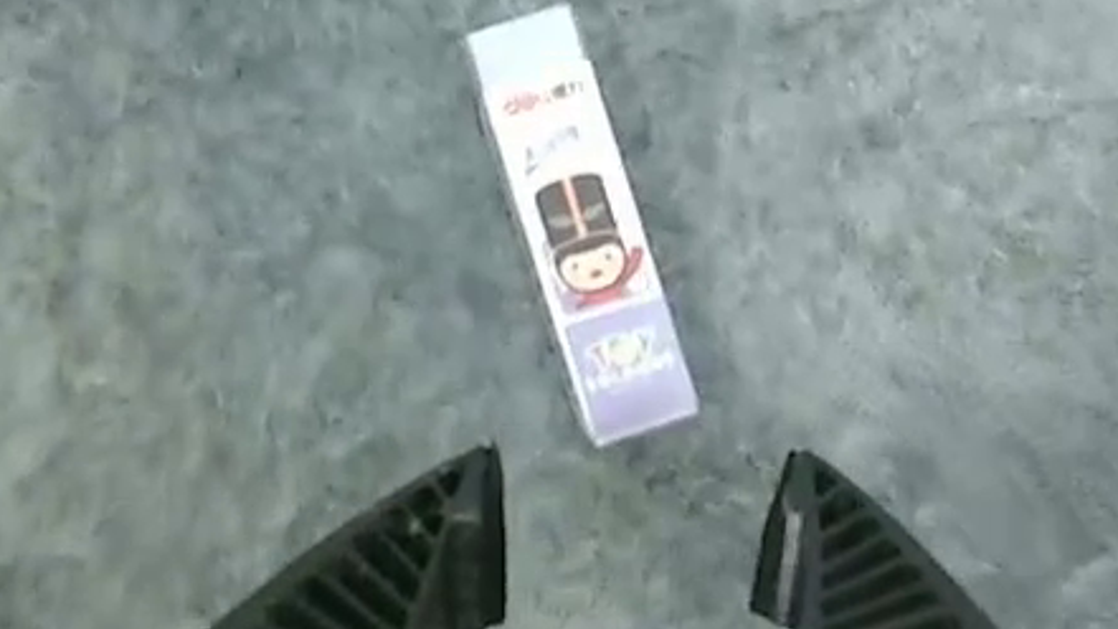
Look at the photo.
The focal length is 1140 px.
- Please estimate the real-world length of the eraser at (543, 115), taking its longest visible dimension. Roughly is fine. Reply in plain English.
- The object referred to as the eraser at (543, 115) is roughly 6 centimetres long.
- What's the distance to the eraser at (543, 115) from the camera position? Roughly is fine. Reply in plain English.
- By my estimate, the eraser at (543, 115) is 17 centimetres from the camera.
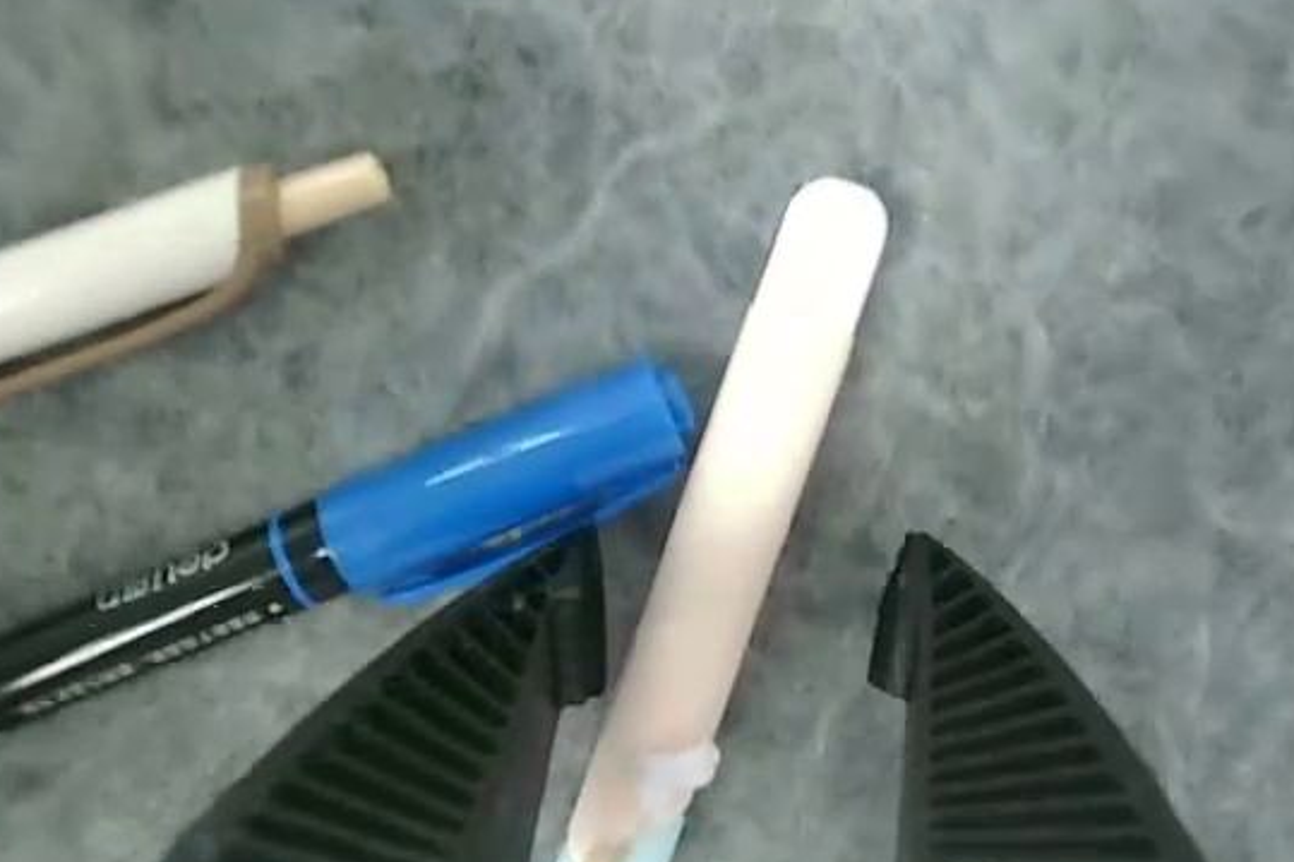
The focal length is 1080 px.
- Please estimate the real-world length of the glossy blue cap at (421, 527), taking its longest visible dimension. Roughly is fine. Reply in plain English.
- The object referred to as the glossy blue cap at (421, 527) is roughly 4 centimetres long.
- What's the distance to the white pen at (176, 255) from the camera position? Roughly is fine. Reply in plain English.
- By my estimate, the white pen at (176, 255) is 11 centimetres from the camera.
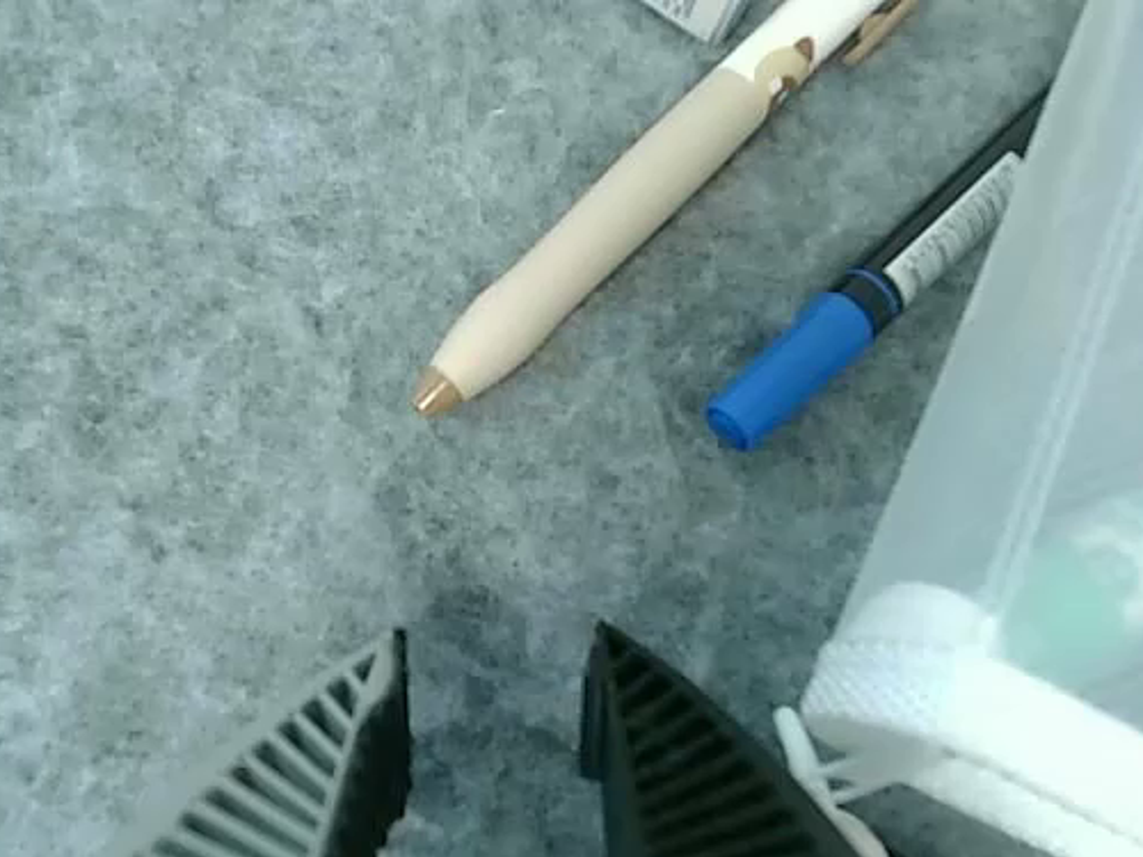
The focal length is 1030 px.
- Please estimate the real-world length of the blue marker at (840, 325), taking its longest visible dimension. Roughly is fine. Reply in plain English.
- The object referred to as the blue marker at (840, 325) is roughly 6 centimetres long.
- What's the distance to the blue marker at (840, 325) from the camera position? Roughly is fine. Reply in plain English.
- By my estimate, the blue marker at (840, 325) is 14 centimetres from the camera.
